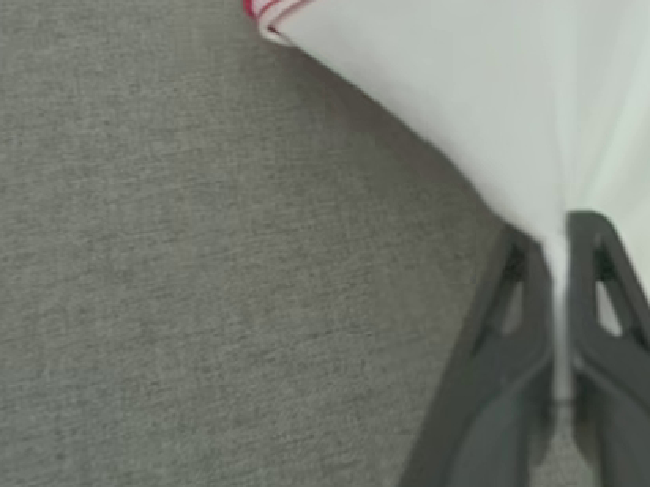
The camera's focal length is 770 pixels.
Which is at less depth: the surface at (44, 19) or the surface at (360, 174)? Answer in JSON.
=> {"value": "surface at (360, 174)"}
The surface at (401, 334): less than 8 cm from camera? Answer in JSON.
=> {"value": false}
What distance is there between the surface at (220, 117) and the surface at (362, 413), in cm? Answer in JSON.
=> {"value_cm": 8}
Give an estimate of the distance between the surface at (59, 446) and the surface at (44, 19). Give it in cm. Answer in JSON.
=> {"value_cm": 12}
